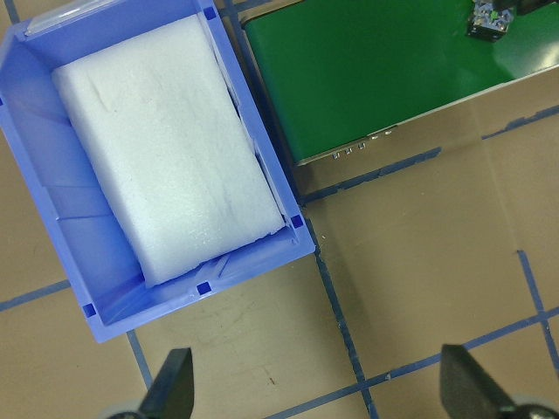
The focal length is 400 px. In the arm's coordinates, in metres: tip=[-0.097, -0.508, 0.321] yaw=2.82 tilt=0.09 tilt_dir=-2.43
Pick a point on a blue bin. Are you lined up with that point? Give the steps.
Blue bin: at (100, 262)
Where the gripper would land: (280, 252)
Error right in the image: about -0.171 m
Error up in the image: about 0.006 m, ignoring height (the point only appears below the landing spot because of the viewpoint)
Image right, in the arm's axes = (cos(yaw), sin(yaw)) = (cos(2.82), sin(2.82)) = (-0.949, 0.316)
Image up, in the arm's axes = (-sin(yaw), cos(yaw)) = (-0.316, -0.949)
Move = error right * image right + error up * image up = -0.171 * (-0.949, 0.316) + 0.006 * (-0.316, -0.949) = (0.160, -0.060) m
New position = tip + move = (-0.097, -0.508) + (0.160, -0.060) = (0.063, -0.568) m
Length of the move = sqrt(0.160^2 + (-0.060)^2) = 0.171 m
Lined up (within 0.02 m)? 0.171 >= 0.02, so no
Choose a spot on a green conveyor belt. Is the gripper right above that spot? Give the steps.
Green conveyor belt: at (352, 67)
Where the gripper would land: (280, 252)
Error right in the image: about 0.072 m
Error up in the image: about 0.195 m
Image right, in the arm's axes = (cos(yaw), sin(yaw)) = (cos(2.82), sin(2.82)) = (-0.949, 0.316)
Image up, in the arm's axes = (-sin(yaw), cos(yaw)) = (-0.316, -0.949)
Move = error right * image right + error up * image up = 0.072 * (-0.949, 0.316) + 0.195 * (-0.316, -0.949) = (-0.130, -0.162) m
New position = tip + move = (-0.097, -0.508) + (-0.130, -0.162) = (-0.227, -0.670) m
Length of the move = sqrt((-0.130)^2 + (-0.162)^2) = 0.208 m
Lined up (within 0.02 m)? 0.208 >= 0.02, so no
